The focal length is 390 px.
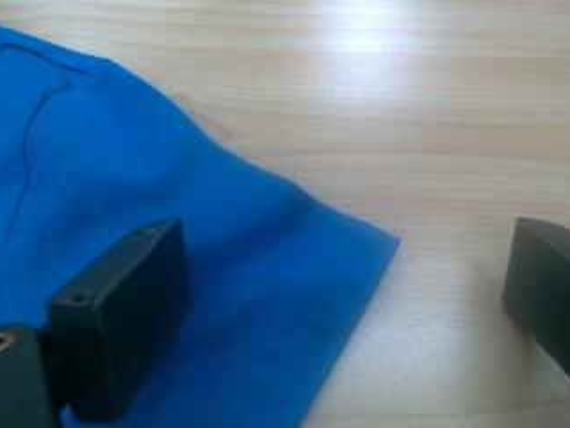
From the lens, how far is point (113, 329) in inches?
2.56

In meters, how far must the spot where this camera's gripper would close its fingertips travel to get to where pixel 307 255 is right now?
0.025

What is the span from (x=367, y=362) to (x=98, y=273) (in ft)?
0.206

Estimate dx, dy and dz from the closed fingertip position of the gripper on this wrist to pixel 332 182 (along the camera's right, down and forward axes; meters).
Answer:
(-0.003, -0.016, 0.007)

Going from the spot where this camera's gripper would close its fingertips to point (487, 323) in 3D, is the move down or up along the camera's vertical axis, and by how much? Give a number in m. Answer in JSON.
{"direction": "down", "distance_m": 0.022}

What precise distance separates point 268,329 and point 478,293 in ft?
0.186

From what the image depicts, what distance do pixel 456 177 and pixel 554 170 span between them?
1.23 inches

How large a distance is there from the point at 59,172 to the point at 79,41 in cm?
8.4

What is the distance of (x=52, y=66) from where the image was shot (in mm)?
145

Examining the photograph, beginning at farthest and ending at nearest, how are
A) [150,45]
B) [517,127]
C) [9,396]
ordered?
1. [150,45]
2. [517,127]
3. [9,396]

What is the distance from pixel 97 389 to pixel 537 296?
8.2 centimetres

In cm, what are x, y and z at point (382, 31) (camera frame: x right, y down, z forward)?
(3.9, -7.2, 15.0)

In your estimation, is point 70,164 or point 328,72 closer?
point 70,164

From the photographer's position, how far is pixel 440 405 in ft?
0.285

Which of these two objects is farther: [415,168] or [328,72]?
[328,72]

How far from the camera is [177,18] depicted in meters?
0.162

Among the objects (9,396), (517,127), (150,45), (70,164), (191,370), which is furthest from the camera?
(150,45)

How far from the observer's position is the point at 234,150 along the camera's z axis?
0.127m

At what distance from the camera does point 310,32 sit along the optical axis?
0.499ft

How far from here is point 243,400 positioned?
0.266 feet

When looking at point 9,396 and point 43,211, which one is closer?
point 9,396

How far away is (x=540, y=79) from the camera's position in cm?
13.2

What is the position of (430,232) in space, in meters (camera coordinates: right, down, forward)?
(0.042, 0.005, 0.108)

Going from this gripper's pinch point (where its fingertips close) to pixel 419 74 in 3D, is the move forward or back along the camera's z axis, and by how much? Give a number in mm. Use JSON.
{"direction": "forward", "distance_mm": 26}

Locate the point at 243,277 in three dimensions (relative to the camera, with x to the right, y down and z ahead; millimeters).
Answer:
(-9, 14, 89)

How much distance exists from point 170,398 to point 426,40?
14.7cm

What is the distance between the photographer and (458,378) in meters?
0.089
